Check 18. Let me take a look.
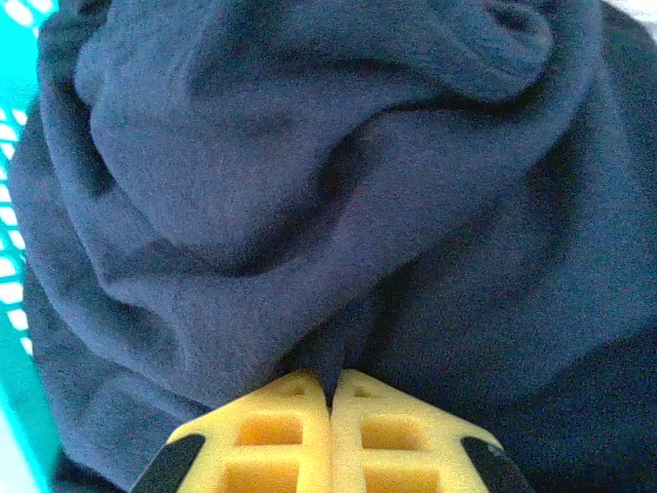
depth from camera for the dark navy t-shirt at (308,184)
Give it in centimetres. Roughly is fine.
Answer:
7 centimeters.
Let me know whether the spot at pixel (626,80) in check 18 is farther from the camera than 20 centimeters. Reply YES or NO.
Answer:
NO
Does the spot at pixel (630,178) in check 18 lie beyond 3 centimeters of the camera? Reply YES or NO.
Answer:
YES
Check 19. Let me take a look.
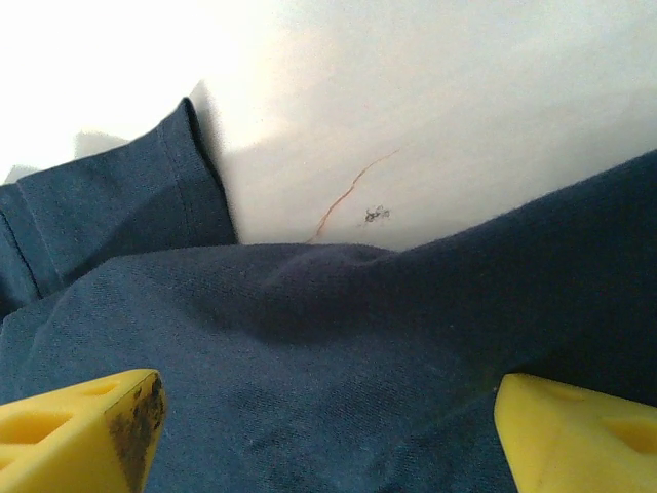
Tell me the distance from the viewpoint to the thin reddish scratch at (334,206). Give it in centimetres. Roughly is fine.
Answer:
12 centimeters.
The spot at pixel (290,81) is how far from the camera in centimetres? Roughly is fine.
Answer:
It's about 12 centimeters away.
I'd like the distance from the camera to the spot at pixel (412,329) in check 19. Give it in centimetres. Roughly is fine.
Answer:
The camera is 9 centimeters from the spot at pixel (412,329) in check 19.
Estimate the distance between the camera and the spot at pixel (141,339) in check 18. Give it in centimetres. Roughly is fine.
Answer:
It's about 10 centimeters away.
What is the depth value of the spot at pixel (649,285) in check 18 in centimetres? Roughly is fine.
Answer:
Somewhere near 8 centimeters.
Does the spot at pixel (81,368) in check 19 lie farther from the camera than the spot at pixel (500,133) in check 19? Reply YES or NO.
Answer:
YES
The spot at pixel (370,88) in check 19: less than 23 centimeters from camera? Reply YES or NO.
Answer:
YES
